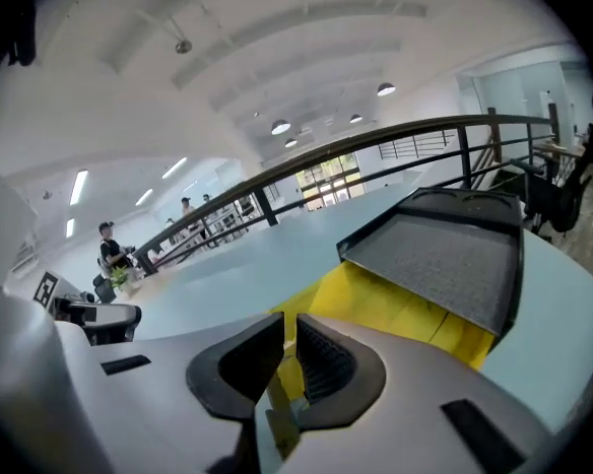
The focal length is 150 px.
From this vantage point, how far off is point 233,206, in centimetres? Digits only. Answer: 369.0
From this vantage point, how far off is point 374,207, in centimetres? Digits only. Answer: 49.1
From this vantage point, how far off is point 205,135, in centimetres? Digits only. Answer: 273.0
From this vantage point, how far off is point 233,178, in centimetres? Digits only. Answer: 466.1
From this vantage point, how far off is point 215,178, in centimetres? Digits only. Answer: 449.0
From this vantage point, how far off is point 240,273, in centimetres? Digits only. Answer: 42.9
